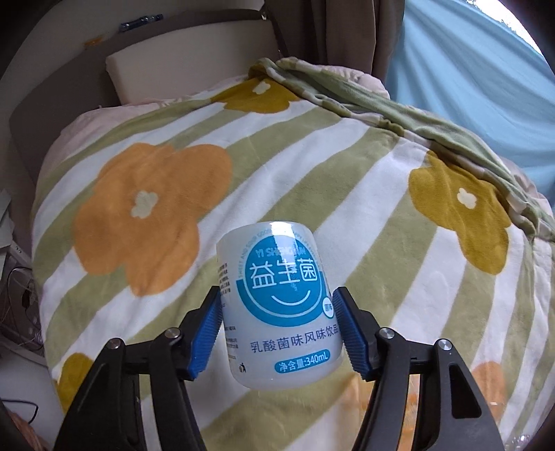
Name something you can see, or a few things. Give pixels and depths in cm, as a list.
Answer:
- cup (279, 305): 8.9 cm
- flowered blanket (145, 215): 27.4 cm

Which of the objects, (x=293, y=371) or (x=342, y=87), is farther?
(x=342, y=87)

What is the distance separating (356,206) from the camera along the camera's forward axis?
27.8cm

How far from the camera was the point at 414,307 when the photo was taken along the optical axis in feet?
0.66

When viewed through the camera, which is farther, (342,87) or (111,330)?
(342,87)

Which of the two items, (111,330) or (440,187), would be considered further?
(440,187)

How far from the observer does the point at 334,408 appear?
149 millimetres

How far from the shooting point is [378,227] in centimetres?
25.9

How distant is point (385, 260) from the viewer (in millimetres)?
235

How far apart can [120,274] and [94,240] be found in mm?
82

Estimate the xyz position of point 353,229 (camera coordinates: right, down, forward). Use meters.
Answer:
(0.096, -0.009, 0.261)

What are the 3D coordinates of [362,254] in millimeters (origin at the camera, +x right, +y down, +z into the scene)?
(101, 21, 243)

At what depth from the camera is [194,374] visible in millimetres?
62

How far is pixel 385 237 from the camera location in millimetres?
251

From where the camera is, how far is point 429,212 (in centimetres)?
26.3

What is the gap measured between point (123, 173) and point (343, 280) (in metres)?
0.37

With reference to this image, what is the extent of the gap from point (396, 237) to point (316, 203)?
0.12m

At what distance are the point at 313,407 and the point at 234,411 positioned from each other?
77 mm
